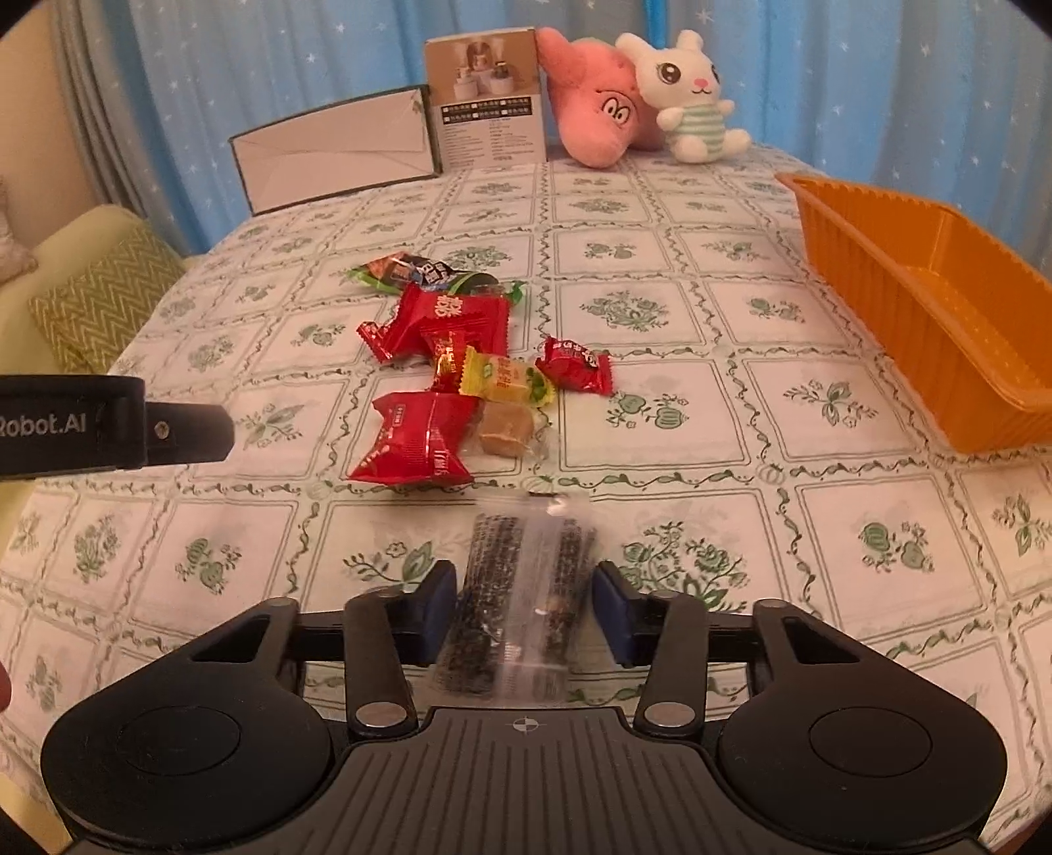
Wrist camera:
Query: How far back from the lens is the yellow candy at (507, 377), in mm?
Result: 227mm
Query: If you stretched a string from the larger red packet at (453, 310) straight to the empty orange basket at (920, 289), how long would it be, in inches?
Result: 9.8in
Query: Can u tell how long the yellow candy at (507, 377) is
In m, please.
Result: 0.045m
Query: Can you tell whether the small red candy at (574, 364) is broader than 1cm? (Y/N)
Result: Y
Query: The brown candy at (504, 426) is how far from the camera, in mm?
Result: 212mm
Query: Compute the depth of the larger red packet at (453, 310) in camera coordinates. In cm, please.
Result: 25.4cm
